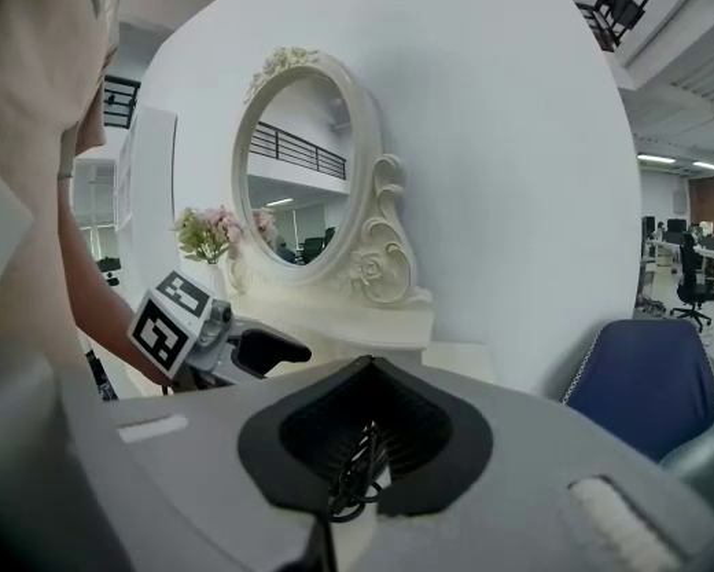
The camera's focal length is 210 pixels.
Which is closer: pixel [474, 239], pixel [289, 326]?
Pixel [474, 239].
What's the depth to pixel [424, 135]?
Around 35.0 centimeters.
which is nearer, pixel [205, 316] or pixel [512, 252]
Pixel [205, 316].
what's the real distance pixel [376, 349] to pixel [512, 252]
Around 32.9 centimeters.
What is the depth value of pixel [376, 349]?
Around 34.5 centimeters.
